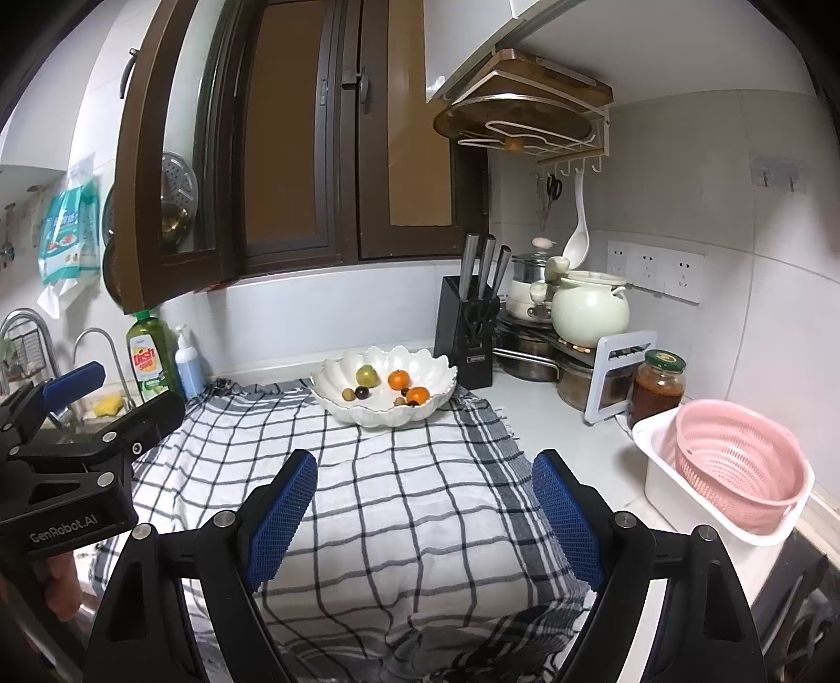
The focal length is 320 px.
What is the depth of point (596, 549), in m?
0.07
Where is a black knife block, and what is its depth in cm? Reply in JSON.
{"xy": [465, 323], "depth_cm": 63.6}
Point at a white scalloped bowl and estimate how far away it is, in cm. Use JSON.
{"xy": [433, 373], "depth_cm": 68.5}
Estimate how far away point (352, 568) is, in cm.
29.4
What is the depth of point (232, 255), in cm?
64.8
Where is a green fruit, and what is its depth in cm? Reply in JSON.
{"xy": [366, 375], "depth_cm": 67.5}
